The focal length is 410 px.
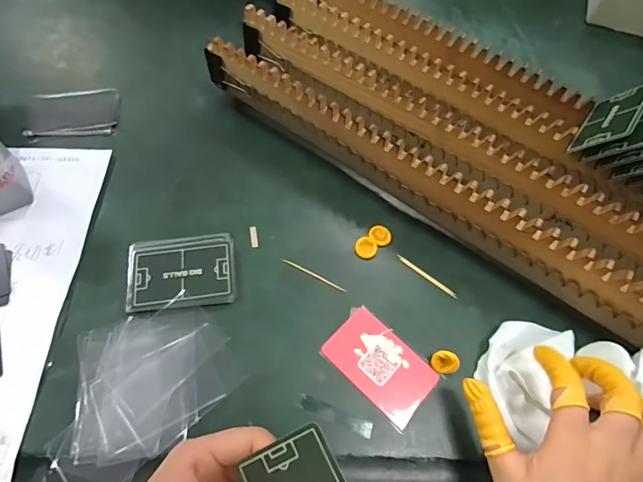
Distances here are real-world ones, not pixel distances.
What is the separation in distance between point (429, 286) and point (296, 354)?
0.134 metres

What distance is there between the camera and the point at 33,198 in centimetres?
38.9

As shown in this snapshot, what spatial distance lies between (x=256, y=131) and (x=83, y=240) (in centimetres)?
20.1

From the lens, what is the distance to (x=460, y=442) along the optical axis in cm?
31.3

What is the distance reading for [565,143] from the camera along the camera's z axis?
37.0 cm

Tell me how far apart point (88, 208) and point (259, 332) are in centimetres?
20.4

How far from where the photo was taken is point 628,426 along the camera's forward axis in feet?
0.841

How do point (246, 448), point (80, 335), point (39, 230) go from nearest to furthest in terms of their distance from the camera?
point (246, 448) → point (80, 335) → point (39, 230)

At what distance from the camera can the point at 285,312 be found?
0.350 meters

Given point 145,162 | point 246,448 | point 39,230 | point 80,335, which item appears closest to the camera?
point 246,448

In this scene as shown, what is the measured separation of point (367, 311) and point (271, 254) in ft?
0.331

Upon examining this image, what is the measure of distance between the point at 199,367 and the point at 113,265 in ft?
0.398

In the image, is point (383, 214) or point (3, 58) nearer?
point (383, 214)

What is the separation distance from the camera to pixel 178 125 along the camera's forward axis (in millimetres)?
436

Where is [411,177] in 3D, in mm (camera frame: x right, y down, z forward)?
(79, -55, 357)

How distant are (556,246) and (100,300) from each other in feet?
1.215

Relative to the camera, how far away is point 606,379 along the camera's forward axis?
27.7cm

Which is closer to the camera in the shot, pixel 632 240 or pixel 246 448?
pixel 246 448

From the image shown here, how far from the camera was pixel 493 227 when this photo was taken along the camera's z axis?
341 millimetres

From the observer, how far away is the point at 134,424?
29.9cm

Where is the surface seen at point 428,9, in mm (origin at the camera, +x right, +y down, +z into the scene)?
(149, -323, 573)

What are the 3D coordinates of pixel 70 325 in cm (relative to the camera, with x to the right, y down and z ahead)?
(-20.4, 6.9, 33.2)

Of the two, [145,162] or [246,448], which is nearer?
[246,448]
